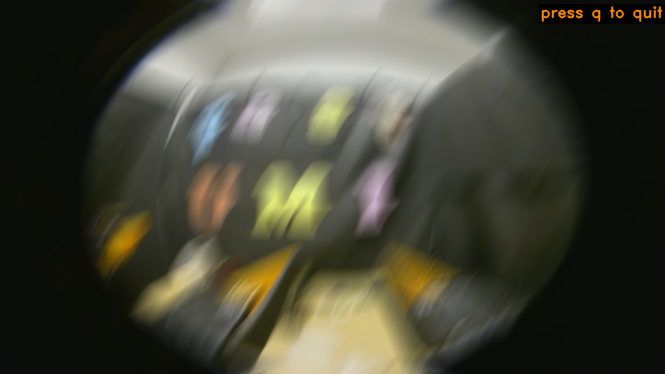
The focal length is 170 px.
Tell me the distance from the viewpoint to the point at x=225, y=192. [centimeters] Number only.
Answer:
76.5
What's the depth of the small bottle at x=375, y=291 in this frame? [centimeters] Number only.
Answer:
55.5
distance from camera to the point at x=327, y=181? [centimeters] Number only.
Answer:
89.5
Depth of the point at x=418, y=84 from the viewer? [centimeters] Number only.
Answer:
102.3
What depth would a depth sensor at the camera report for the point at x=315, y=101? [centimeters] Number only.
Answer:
92.3
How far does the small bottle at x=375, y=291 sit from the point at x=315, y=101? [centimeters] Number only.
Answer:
122.3
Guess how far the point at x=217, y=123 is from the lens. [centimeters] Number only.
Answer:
73.7
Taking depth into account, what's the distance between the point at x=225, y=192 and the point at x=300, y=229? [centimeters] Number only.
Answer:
47.4
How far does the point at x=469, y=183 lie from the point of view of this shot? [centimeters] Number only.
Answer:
66.0
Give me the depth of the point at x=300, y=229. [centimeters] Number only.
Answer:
84.8
